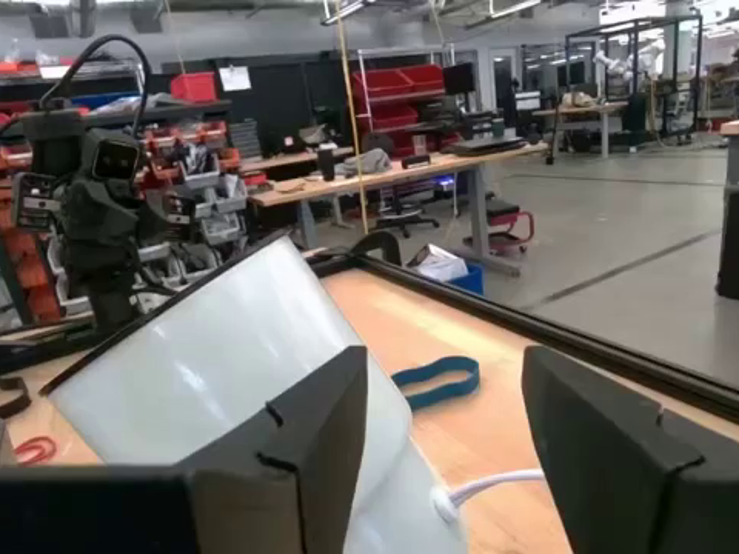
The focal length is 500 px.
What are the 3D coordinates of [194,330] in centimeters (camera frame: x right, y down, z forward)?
(-5.2, 1.6, 15.1)

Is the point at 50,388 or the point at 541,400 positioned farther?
the point at 50,388

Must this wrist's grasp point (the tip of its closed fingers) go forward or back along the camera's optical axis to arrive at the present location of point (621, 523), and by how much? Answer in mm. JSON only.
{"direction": "back", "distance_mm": 42}

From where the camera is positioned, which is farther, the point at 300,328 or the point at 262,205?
the point at 262,205

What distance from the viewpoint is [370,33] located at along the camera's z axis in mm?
4838

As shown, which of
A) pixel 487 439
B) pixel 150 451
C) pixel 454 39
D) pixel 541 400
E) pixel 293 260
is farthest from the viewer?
pixel 454 39

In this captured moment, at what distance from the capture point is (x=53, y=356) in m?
0.657

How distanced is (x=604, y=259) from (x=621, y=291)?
53.5cm

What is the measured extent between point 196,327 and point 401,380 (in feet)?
1.085

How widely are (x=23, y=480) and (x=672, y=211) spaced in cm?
452.0

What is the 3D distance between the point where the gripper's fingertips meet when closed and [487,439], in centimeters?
29.4

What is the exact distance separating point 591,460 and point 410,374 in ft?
1.300

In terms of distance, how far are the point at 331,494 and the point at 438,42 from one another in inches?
218.01

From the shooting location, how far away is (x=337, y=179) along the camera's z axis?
2645 millimetres

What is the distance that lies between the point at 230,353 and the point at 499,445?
271 mm

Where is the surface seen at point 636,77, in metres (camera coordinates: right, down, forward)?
(2.719, -2.028, 4.887)

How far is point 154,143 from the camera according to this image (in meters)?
2.137

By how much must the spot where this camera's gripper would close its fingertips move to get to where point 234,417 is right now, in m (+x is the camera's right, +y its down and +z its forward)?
(-0.057, 0.024, 0.045)

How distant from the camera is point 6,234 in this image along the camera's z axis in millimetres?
2275

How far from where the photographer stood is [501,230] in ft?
11.658

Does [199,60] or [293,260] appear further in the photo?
[199,60]

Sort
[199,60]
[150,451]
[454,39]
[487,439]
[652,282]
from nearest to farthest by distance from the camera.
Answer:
[150,451], [487,439], [652,282], [199,60], [454,39]

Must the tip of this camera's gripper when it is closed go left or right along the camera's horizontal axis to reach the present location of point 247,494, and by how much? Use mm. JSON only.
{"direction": "left", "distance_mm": 27}

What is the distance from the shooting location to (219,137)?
221.6 centimetres

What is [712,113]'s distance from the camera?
470.4 cm

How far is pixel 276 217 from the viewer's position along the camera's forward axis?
3.802 metres

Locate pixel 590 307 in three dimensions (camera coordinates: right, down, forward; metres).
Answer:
(1.132, 0.154, 2.477)
